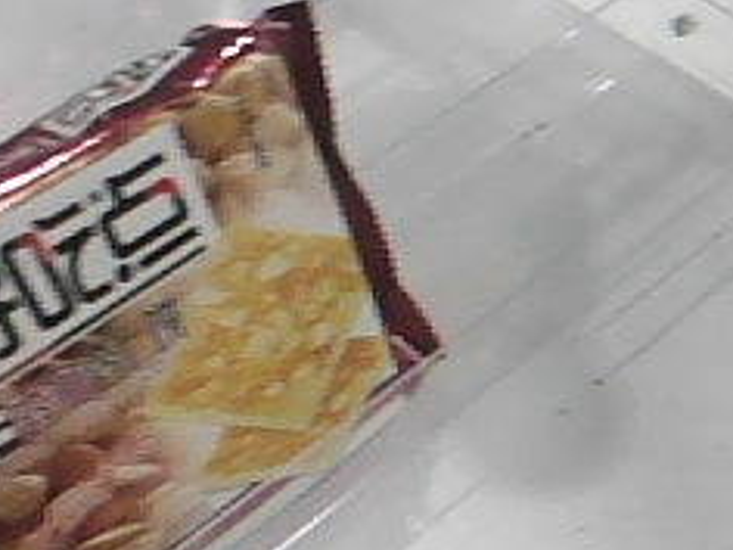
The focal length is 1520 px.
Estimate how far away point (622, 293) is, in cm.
49.6
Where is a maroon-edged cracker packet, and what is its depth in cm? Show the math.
Position in the image: (138, 321)
Endpoints: (19, 135), (253, 502)
Size in the image = sqrt((253 - 19)^2 + (502 - 135)^2) = 435 px
Real size: about 11.4 cm
Depth = focal length * real size / size in the image = 1520 * 11.4 / 435 = 39.8 cm
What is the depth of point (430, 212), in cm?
51.8
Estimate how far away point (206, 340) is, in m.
0.390
